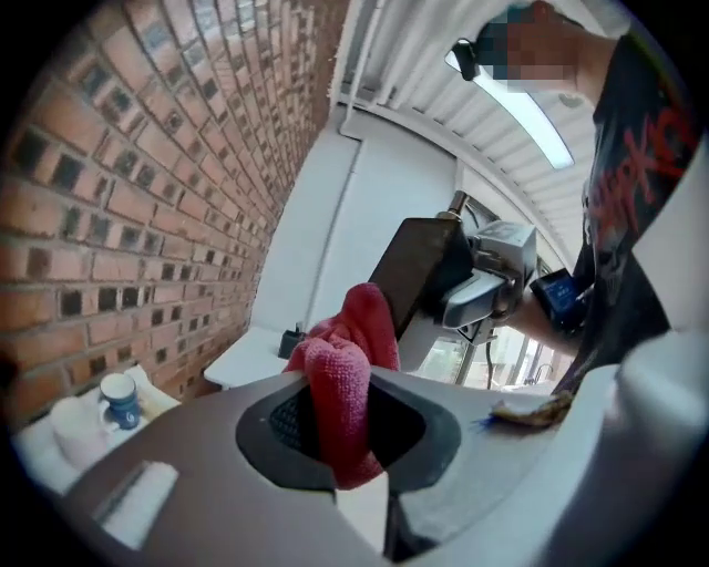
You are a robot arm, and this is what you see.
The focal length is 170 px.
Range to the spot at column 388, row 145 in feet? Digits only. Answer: 4.0
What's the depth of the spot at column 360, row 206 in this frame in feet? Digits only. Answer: 3.8
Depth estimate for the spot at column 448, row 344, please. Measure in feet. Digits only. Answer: 5.8
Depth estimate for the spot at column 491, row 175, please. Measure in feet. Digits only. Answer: 4.4
